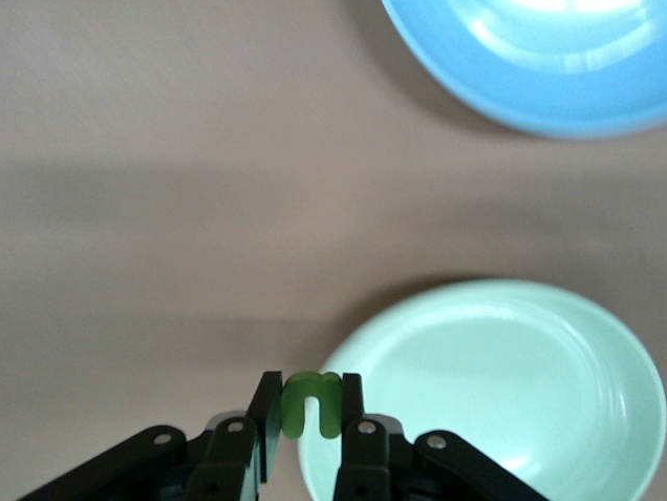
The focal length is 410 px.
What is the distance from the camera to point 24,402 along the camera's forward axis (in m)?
0.247

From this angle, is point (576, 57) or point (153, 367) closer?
point (576, 57)

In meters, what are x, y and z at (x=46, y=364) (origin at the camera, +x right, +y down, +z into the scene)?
(-0.170, 0.068, 0.240)

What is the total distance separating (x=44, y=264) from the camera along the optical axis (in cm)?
22.2

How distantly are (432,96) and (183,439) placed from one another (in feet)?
0.582

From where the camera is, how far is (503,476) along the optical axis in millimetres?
96

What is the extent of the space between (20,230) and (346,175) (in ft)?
0.579

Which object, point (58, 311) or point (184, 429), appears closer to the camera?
point (58, 311)

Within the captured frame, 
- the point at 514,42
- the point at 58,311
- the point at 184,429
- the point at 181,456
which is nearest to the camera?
the point at 181,456

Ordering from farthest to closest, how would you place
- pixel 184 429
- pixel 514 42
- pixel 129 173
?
1. pixel 184 429
2. pixel 129 173
3. pixel 514 42

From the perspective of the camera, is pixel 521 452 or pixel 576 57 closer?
pixel 576 57

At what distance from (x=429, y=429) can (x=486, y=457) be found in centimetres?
15.1

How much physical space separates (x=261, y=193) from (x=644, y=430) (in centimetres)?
25.3

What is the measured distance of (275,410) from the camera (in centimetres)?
13.9

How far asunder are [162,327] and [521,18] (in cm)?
24.1

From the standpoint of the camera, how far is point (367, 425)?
0.118 m

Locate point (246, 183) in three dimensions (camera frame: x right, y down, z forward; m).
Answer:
(-0.044, -0.034, 0.209)

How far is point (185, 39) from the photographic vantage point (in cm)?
19.1

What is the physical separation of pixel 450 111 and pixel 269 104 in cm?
8.9

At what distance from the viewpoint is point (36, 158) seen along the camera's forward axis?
0.206 m

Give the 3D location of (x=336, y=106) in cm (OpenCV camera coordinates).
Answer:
(0.1, -7.0, 19.9)

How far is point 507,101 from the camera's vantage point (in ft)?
0.607

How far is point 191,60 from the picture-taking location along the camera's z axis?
193 millimetres
